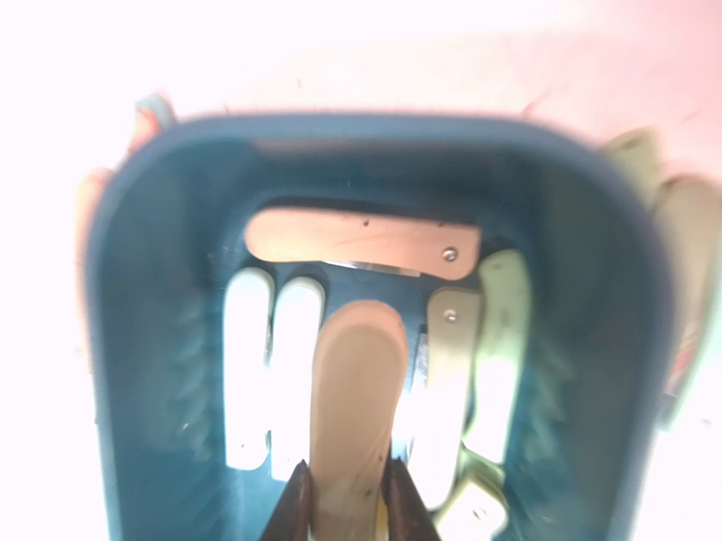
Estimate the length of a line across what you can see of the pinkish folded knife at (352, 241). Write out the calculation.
Physical span ≈ 10.4 cm
Edge pixels: (245, 230), (478, 254)
Span in pixels = √((478 - 245)² + (254 - 230)²) = 234 px
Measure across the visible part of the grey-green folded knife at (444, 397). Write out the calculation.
Physical span ≈ 2.0 cm
Edge pixels: (422, 395), (468, 401)
Span in pixels = √((468 - 422)² + (401 - 395)²) = 46 px
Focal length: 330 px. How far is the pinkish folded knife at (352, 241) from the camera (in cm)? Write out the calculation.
Distance = focal length × physical span / span in pixels = 330 × 10.4 / 234 = 14.7 cm
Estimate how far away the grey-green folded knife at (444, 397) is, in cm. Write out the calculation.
Distance = focal length × physical span / span in pixels = 330 × 2.0 / 46 = 14.3 cm
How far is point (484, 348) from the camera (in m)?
0.143
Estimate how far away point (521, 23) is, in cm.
13.2
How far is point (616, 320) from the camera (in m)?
0.093
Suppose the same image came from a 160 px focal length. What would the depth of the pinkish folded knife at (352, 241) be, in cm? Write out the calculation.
Distance = focal length × physical span / span in pixels = 160 × 10.4 / 234 = 7.1 cm
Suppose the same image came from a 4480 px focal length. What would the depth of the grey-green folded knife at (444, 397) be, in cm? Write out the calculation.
Distance = focal length × physical span / span in pixels = 4480 × 2.0 / 46 = 194.8 cm
